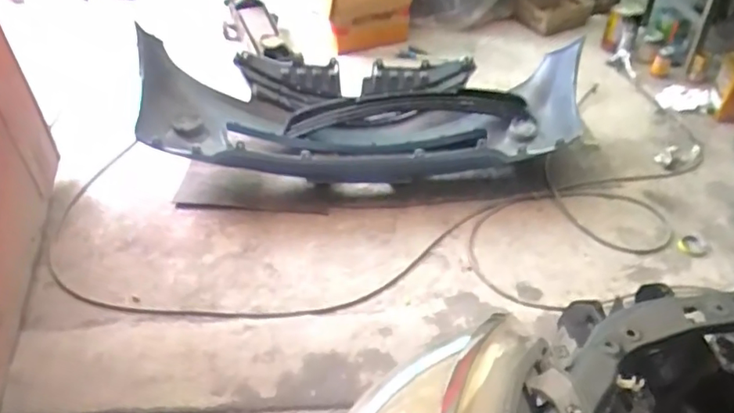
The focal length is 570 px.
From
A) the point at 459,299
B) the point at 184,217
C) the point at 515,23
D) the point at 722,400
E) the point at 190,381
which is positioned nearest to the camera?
the point at 722,400

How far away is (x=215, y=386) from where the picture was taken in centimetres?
153.4

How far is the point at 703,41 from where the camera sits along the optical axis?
2.212 meters

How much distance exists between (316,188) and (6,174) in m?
0.902

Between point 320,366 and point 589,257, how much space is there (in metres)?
0.939

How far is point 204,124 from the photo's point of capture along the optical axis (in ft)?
6.366

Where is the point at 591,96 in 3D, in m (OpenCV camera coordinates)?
(0.852, -0.418, 2.166)

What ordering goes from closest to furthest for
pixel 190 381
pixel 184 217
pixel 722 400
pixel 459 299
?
1. pixel 722 400
2. pixel 190 381
3. pixel 459 299
4. pixel 184 217

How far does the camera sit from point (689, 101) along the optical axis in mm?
2196

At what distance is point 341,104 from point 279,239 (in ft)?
1.816

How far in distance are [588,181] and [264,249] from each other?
1155 mm

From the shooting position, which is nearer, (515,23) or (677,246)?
(677,246)

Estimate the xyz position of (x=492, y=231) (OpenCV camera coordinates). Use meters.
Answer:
(0.428, 0.087, 1.943)

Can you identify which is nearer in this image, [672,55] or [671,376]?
[671,376]

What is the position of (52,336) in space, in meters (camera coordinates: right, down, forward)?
(-0.830, 0.344, 1.506)

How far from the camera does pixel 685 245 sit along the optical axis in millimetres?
1790

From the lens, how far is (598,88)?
2.221 m

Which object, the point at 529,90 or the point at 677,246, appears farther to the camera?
the point at 529,90

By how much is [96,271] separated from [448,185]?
1.171m

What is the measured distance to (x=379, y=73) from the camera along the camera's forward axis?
2.062m

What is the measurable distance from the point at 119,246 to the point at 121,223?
7.7cm

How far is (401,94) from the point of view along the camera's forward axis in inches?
81.59

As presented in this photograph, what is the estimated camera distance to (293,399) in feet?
4.895
